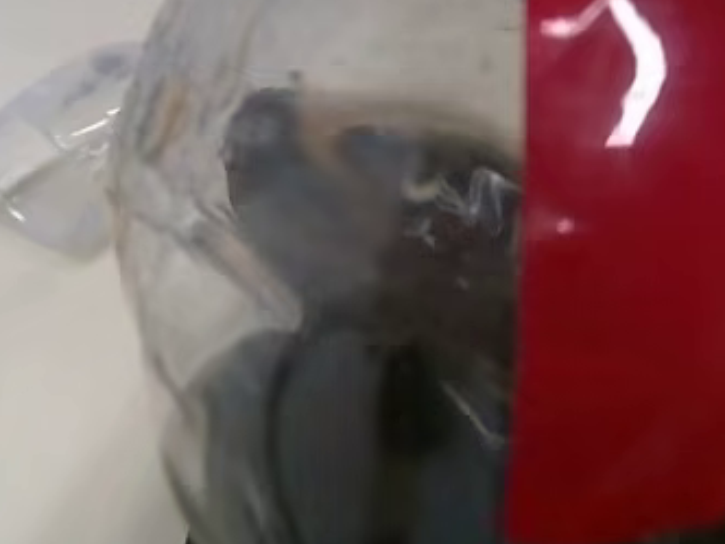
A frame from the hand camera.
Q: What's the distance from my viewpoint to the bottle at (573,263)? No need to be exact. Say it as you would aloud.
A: Nine centimetres
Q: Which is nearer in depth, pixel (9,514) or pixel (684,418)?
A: Pixel (684,418)
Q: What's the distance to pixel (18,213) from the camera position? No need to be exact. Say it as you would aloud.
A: Thirty-five centimetres
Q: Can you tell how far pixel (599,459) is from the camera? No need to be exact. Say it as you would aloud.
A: Eight centimetres
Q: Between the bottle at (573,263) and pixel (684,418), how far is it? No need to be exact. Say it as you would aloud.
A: Two centimetres
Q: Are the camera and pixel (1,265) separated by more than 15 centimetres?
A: Yes
